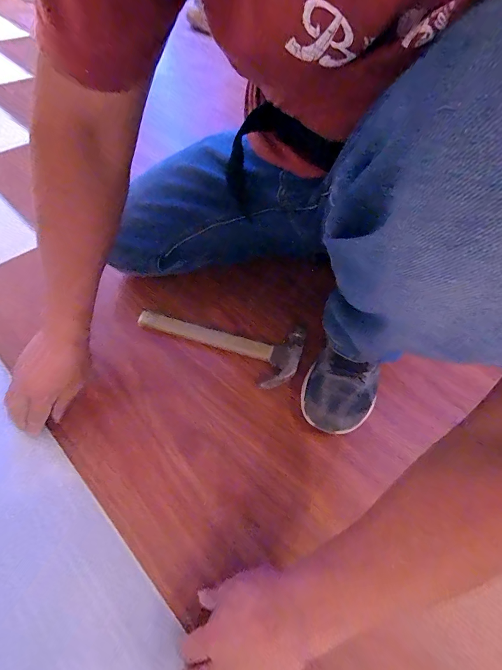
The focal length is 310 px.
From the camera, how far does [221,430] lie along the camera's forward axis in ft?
1.565

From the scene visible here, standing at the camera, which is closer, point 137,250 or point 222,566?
point 222,566

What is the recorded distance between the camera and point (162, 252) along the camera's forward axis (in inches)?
19.97

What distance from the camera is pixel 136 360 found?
0.506 m

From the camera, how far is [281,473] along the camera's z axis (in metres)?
0.434

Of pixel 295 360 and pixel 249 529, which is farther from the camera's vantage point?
pixel 295 360

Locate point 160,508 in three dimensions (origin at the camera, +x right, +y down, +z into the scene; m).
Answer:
(-0.121, 0.233, 0.414)

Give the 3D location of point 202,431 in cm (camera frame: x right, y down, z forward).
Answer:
(-7.5, 14.7, 47.4)

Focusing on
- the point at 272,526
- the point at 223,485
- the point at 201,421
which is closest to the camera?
the point at 272,526

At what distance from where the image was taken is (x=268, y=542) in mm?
382

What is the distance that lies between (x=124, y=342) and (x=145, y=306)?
0.079 meters

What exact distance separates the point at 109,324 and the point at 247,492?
349 millimetres

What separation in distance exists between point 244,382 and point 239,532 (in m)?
0.208

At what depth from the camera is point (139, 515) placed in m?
0.404

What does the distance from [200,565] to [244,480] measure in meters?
0.110

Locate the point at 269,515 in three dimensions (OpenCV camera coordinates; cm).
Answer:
(2.4, 23.5, 40.4)

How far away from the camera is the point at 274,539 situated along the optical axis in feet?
1.257

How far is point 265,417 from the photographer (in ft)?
1.585

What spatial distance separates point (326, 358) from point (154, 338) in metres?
0.289

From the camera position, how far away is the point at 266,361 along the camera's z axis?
51.9 cm

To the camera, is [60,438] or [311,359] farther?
[311,359]

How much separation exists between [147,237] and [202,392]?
0.268 metres

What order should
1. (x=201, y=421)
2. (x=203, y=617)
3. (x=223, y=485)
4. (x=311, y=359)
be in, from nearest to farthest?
(x=203, y=617) → (x=223, y=485) → (x=201, y=421) → (x=311, y=359)
